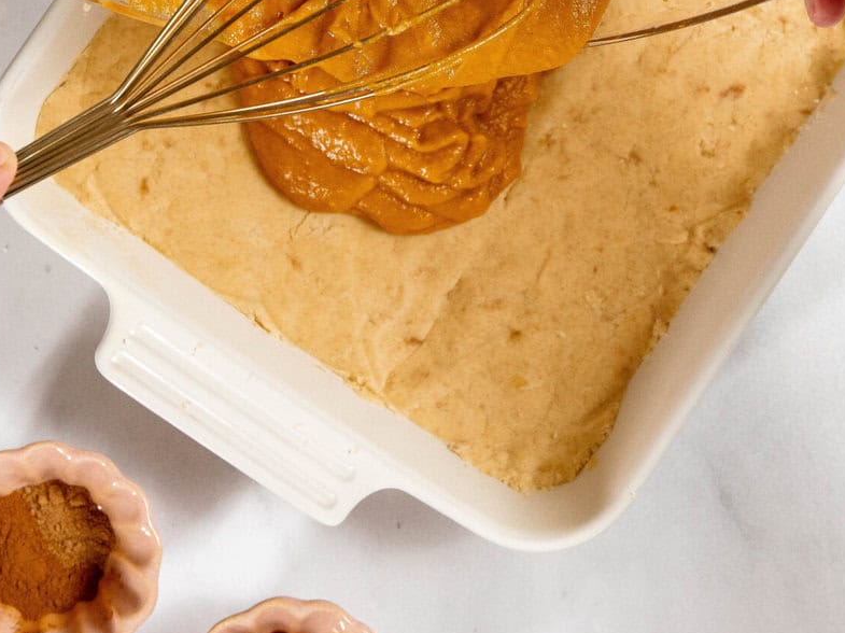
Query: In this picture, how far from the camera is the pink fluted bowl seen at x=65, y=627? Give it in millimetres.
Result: 495 millimetres or so.
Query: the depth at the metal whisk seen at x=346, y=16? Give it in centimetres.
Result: Somewhere near 48.2 centimetres.
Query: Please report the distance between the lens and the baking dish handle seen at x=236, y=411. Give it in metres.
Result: 0.483 metres or so.
